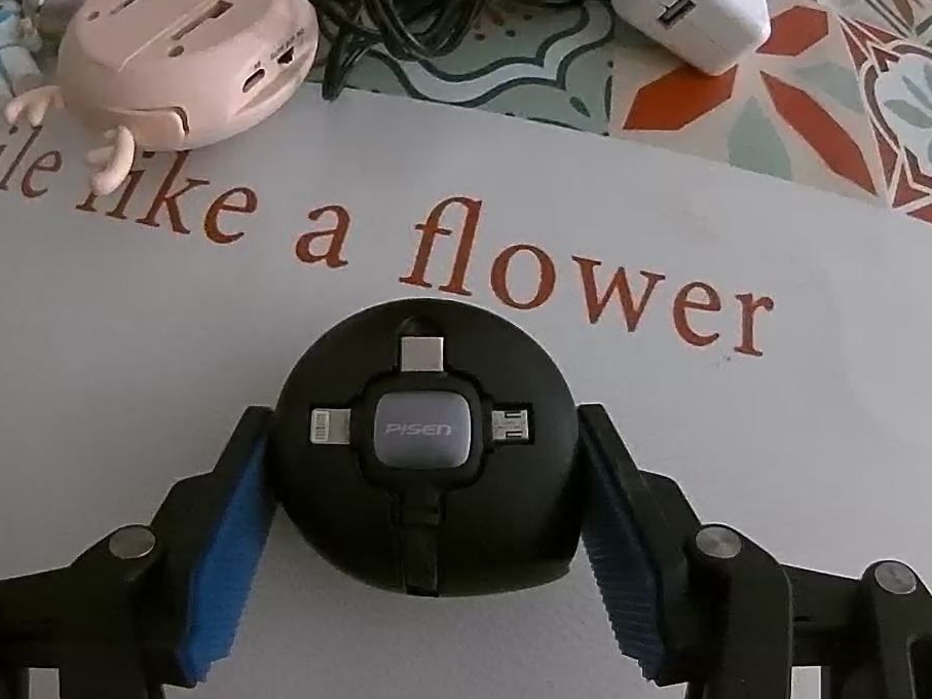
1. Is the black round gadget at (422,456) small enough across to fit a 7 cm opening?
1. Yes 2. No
1. Yes
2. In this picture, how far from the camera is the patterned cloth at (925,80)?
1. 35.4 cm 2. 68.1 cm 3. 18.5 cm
3. 18.5 cm
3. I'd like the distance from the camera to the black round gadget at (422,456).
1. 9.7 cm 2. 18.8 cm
1. 9.7 cm
